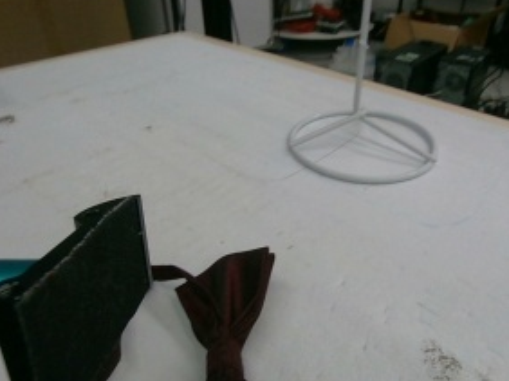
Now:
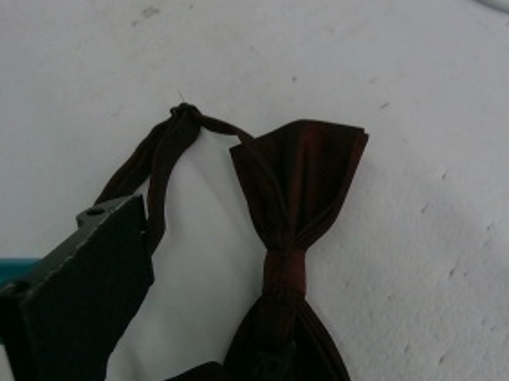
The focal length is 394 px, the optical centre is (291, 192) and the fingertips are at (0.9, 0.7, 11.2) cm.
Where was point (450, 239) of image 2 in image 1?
[357, 323]
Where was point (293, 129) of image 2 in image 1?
[220, 262]
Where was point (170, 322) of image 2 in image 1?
out of view
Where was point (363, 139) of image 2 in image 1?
[270, 256]
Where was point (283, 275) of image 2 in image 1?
[221, 357]
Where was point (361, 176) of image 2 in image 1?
[280, 291]
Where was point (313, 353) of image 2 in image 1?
out of view
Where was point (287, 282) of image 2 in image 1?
[225, 361]
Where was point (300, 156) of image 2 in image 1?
[227, 277]
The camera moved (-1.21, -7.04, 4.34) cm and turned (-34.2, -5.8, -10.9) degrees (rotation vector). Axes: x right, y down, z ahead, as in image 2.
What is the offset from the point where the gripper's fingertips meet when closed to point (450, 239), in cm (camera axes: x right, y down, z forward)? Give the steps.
Same point in image 1: (357, 323)
Lens distortion: small
Corrected for the turn = (357, 323) rotated by (34.2, 5.8, 10.9) degrees = (394, 96)
Parallax in y = 96 - 239 = -143 px
Pixels from centre = 96 - 192 = -96 px
Depth = (focal length * move down - pixels from centre * move ahead) / parallax = (394 * (-7.04) - (-96) * 4.34) / (-143) = (-2773.76 - (-416.64)) / (-143) = -2357.12 / (-143) = 16.5 cm
Right of the camera = (x - centre x) * depth / focal length = (450 - 291) * 16.5 / 394 = 6.7 cm
Down from the camera = (y - centre y) * depth / focal length = (239 - 192) * 16.5 / 394 = 2.0 cm
From the fingertips = (right, down, depth) - fingertips = (6.7, 2.0, 16.5) - (0.9, 0.7, 11.2) = (5.8, 1.3, 5.3) cm
Between the fingers? no
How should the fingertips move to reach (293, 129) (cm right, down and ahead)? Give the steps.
Same point in image 1: (220, 262)
Lens distortion: small
Corrected for the turn = (220, 262) rotated by (34.2, 5.8, 10.9) degrees = (269, 5)
Parallax in y = 5 - 129 = -124 px
Pixels from centre = 5 - 192 = -187 px
Depth = (focal length * move down - pixels from centre * move ahead) / parallax = (394 * (-7.04) - (-187) * 4.34) / (-124) = (-2773.76 - (-811.58)) / (-124) = -1962.18 / (-124) = 15.8 cm
Right of the camera = (x - centre x) * depth / focal length = (293 - 291) * 15.8 / 394 = 0.1 cm
Down from the camera = (y - centre y) * depth / focal length = (129 - 192) * 15.8 / 394 = -2.5 cm
From the fingertips = (right, down, depth) - fingertips = (0.1, -2.5, 15.8) - (0.9, 0.7, 11.2) = (-0.8, -3.2, 4.6) cm
Between the fingers? no
